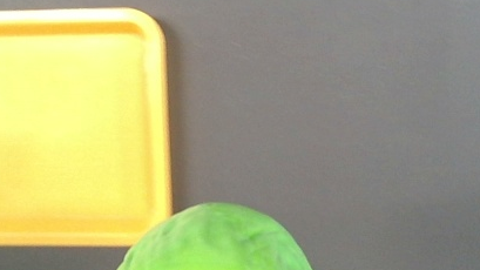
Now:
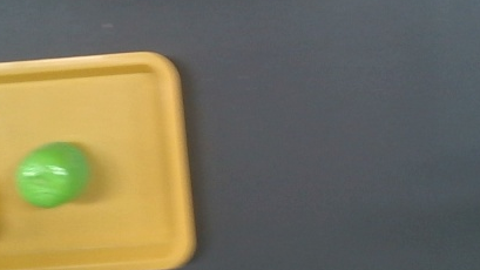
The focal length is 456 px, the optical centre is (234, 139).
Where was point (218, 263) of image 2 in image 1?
hidden
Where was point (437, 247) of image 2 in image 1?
[436, 246]
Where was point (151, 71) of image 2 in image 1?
[138, 31]
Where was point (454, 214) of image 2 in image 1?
[458, 212]
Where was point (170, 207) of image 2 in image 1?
[150, 180]
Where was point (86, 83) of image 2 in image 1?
[69, 41]
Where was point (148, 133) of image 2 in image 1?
[131, 99]
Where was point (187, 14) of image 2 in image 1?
out of view
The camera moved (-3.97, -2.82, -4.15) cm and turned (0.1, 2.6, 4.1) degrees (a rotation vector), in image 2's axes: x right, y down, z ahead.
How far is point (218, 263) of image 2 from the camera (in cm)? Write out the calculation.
In image 1: hidden, so can't triangulate
Estimated depth ≈ 59.0 cm
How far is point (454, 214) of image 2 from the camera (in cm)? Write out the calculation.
In image 1: (458, 212)
Lens distortion: small
With the camera's turn undone = (458, 212) rotated by (-0.1, -2.6, -4.1) degrees = (437, 196)
Disparity in y = 196 - 214 = -18 px
Pixels from centre = 196 - 139 = 57 px
Depth = (focal length · move down - pixels from centre · move ahead) / disparity = (456 · (-2.82) - 57 · (-4.15)) / (-18) = (-1285.92 - (-236.55)) / (-18) = -1049.37 / (-18) = 58.3 cm
